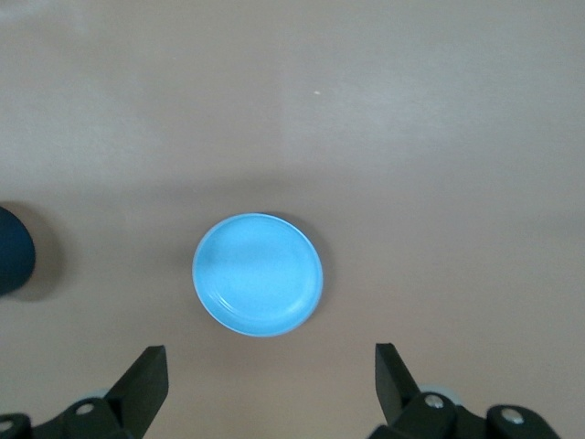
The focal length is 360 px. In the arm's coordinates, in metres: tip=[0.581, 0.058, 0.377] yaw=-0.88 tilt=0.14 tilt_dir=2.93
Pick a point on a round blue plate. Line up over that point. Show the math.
Round blue plate: at (257, 265)
Going straight down, the gripper lands at: (313, 209)
Offset right in the image ~ -0.086 m
Offset up in the image ~ -0.088 m
Image right, in the arm's axes = (cos(yaw), sin(yaw)) = (cos(-0.88), sin(-0.88)) = (0.637, -0.771)
Image up, in the arm's axes = (-sin(yaw), cos(yaw)) = (0.771, 0.637)
Move = offset right * image right + offset up * image up = -0.086 * (0.637, -0.771) + (-0.088) * (0.771, 0.637) = (-0.123, 0.010) m
Goal = tip + move = (0.581, 0.058) + (-0.123, 0.010) = (0.458, 0.068) m
Distance to move = sqrt((-0.123)**2 + 0.010**2) = 0.123 m
Lined up before moving (within 0.02 m)? 0.123 >= 0.02, so no
